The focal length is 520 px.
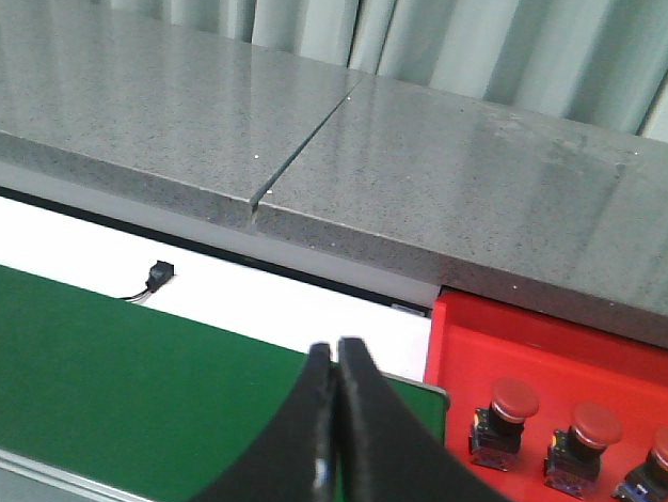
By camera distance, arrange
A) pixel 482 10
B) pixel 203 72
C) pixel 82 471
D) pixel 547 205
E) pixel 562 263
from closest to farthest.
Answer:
pixel 82 471 < pixel 562 263 < pixel 547 205 < pixel 203 72 < pixel 482 10

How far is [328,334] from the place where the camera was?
1.837 feet

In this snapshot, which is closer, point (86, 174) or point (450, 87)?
point (86, 174)

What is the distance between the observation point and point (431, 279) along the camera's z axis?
568 millimetres

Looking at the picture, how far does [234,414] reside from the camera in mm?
376

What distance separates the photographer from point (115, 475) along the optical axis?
1.067ft

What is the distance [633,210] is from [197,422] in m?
0.640

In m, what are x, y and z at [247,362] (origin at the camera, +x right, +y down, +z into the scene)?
(-0.068, 0.087, 0.416)

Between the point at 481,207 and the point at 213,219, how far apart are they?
12.81 inches

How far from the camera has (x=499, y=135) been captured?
0.903 metres

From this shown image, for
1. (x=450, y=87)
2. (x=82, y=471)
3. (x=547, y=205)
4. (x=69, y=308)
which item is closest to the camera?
(x=82, y=471)

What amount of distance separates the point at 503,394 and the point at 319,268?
259 mm

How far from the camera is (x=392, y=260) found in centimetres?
56.8

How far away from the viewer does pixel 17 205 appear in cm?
65.6

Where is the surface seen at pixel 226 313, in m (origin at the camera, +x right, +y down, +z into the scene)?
(-0.114, 0.066, 0.559)

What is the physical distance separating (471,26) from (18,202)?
2.824 ft

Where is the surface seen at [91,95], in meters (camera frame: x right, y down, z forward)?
(-0.339, -0.217, 0.734)

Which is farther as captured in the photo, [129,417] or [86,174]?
[86,174]

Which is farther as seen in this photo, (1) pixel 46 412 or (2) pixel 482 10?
(2) pixel 482 10

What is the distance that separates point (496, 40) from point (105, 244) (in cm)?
82.9

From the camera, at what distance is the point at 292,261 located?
0.614m

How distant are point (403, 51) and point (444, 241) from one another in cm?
65.6

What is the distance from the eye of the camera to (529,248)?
58.9 cm
